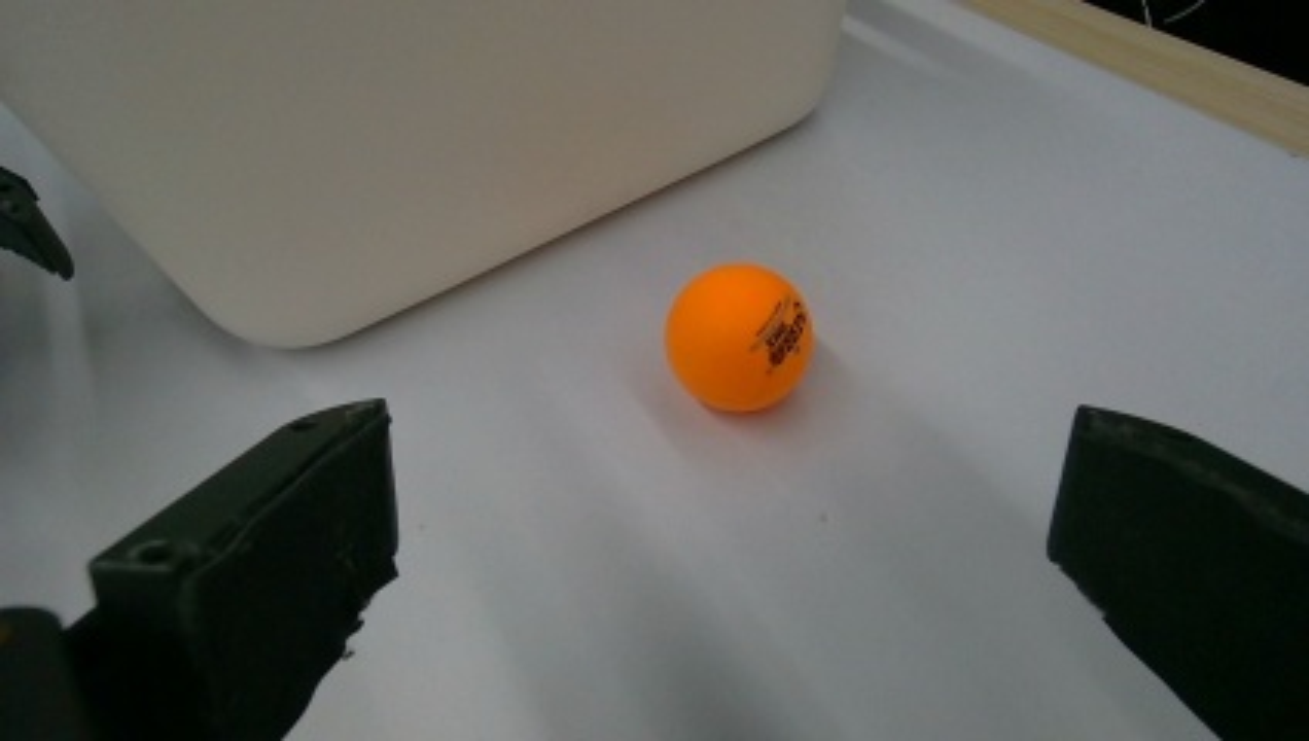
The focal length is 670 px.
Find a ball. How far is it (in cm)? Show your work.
Location: (739, 331)
Opposite edges: (665, 339), (813, 339)
Apparent size = 813 - 665 = 148 px
Physical size ~ 3.9 cm
Depth = focal length * physical size / apparent size = 670 * 3.9 / 148 = 17.7 cm
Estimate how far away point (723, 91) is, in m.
0.228
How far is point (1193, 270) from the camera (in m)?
0.219
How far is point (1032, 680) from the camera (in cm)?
14.7
